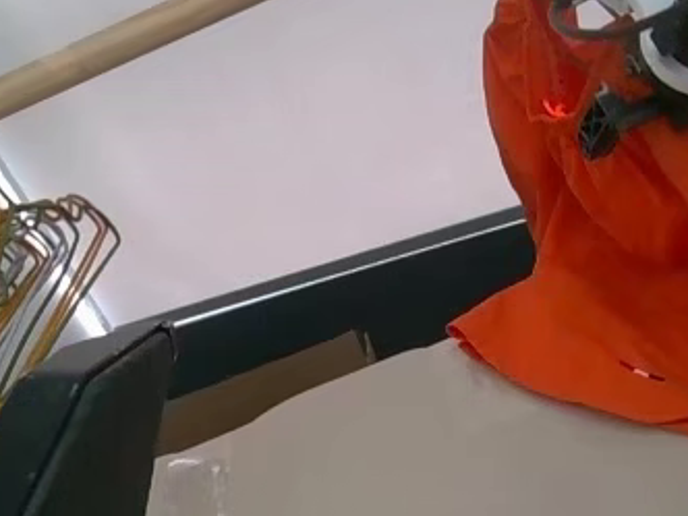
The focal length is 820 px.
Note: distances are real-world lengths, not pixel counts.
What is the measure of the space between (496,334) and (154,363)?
0.563 m

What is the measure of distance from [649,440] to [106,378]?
46.7cm

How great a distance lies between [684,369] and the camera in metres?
0.522

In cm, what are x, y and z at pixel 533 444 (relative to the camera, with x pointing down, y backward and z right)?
(12.2, -52.8, 12.5)

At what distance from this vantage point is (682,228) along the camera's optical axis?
1.754 ft

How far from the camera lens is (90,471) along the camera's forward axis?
0.075 meters

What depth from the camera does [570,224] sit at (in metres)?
0.607

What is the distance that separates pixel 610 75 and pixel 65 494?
1.538 ft

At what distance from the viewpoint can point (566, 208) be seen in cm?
60.3

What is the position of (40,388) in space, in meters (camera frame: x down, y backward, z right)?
(0.012, -0.077, -0.028)

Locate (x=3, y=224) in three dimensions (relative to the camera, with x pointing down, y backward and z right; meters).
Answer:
(-0.028, -0.708, -0.288)

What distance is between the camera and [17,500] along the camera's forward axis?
0.065m

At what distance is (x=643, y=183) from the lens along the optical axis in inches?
21.02

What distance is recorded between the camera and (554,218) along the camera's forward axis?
612mm

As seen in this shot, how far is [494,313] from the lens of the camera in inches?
25.81
